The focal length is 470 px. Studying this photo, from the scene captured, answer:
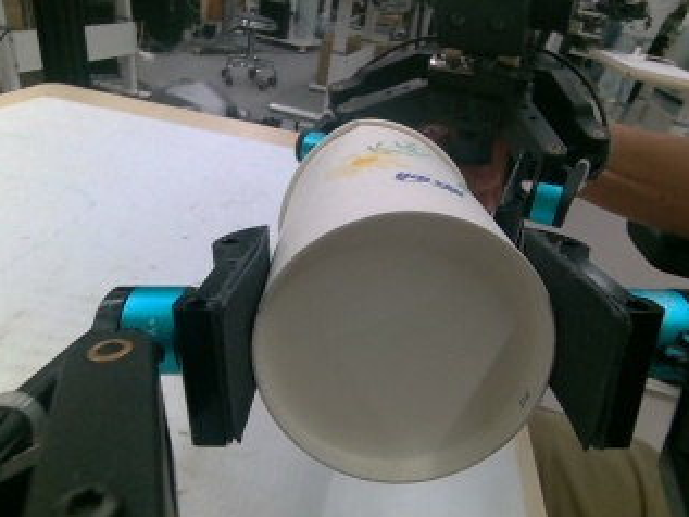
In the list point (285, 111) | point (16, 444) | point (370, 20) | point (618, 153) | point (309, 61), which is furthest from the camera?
point (309, 61)

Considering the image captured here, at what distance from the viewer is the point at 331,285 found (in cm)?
7.8

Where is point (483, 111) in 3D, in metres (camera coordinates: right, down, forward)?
(0.066, -0.069, 0.221)

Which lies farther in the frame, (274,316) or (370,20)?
(370,20)

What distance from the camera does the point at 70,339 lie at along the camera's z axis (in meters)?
0.244

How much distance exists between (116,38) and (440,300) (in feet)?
9.090

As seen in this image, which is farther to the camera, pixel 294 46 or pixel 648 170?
pixel 294 46

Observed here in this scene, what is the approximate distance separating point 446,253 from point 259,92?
325.9cm

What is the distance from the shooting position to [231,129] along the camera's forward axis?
22.43 inches

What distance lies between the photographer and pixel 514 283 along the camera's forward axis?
7.8cm

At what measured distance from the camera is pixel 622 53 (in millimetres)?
2927

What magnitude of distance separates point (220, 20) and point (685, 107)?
11.518 feet

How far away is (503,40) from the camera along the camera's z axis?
0.677 ft

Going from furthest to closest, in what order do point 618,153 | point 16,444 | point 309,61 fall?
point 309,61
point 618,153
point 16,444

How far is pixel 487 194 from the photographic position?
0.260 meters

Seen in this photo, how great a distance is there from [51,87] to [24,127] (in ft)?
0.516

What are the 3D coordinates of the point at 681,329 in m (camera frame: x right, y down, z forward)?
(0.053, 0.011, 0.073)

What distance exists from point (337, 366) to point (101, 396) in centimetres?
3.8

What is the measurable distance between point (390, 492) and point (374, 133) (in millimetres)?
152

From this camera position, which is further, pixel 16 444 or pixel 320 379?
pixel 320 379

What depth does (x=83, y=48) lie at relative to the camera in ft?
4.119

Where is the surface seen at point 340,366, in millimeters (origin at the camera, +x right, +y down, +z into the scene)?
(-1, 19, 82)

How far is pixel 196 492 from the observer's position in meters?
0.187
